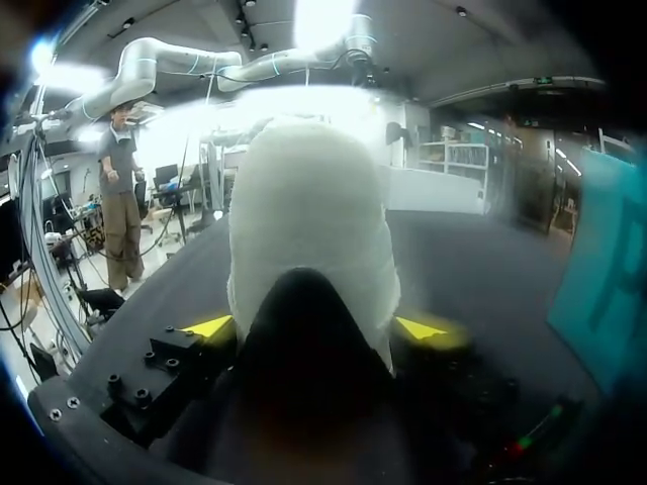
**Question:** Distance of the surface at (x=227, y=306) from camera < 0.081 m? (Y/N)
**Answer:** N.

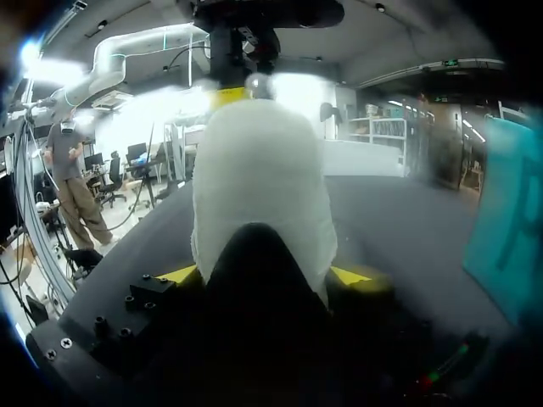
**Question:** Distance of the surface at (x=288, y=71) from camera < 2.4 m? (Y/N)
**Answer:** N.

